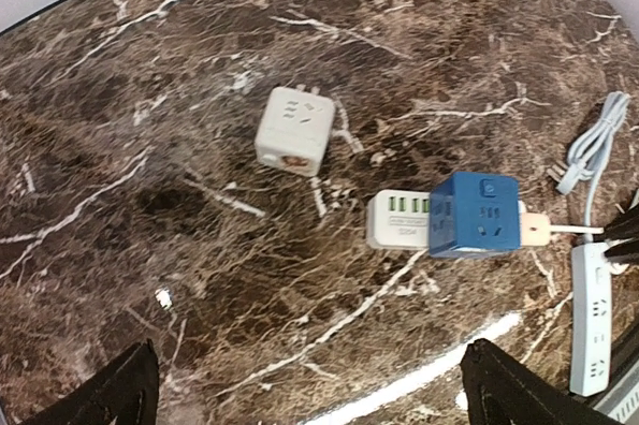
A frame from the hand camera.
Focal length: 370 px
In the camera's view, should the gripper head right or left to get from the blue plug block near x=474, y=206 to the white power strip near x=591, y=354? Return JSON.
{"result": "right"}
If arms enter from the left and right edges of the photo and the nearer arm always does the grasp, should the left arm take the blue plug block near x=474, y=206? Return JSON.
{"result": "no"}
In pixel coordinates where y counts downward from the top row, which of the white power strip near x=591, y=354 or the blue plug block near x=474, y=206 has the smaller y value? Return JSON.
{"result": "the blue plug block"}
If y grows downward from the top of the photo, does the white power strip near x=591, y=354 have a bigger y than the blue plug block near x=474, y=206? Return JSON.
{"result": "yes"}
